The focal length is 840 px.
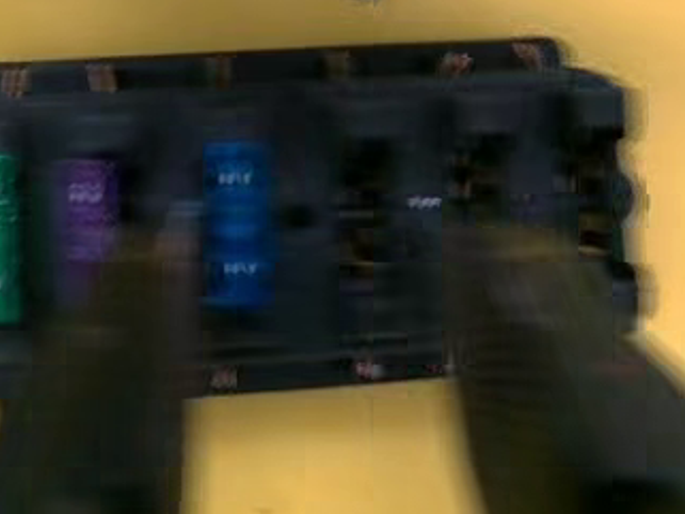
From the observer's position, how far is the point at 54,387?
0.065 metres

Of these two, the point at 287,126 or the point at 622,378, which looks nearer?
the point at 622,378

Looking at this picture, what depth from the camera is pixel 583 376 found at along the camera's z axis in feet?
0.229

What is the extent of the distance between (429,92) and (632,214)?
3.6cm

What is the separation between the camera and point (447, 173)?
0.119m

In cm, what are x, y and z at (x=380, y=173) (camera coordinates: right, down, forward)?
(0.5, -1.2, 11.6)

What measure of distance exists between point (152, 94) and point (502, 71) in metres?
0.052

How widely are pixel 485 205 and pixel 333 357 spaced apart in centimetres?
3.0

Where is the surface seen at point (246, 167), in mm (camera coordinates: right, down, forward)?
(-13, -12, 110)

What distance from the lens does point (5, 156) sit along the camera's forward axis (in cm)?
10.3

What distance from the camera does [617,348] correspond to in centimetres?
7.2

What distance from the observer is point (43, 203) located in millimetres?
107

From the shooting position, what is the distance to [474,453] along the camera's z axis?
8.8 cm

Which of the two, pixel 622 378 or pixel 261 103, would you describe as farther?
pixel 261 103

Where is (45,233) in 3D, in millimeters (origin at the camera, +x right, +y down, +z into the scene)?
(-40, -3, 107)

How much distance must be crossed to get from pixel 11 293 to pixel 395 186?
54 mm

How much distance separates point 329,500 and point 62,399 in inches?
2.23

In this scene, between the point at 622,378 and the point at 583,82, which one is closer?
the point at 622,378

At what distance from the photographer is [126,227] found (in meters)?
0.110

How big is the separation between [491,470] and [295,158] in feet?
0.160

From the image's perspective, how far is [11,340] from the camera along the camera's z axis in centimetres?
10.6
